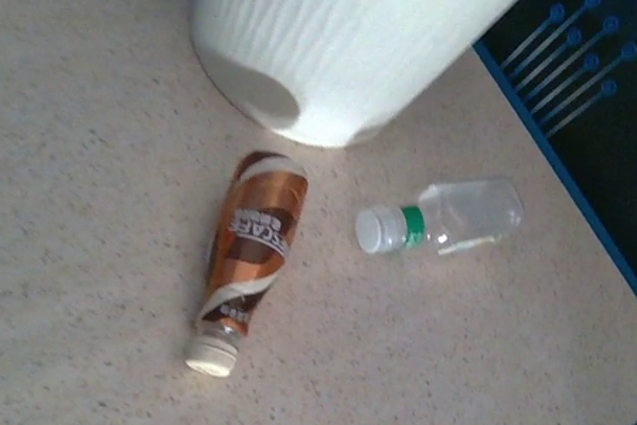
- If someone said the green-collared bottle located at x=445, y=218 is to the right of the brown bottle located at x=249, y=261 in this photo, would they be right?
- yes
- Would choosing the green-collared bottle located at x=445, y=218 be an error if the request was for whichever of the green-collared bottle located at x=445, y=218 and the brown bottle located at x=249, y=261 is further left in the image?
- yes
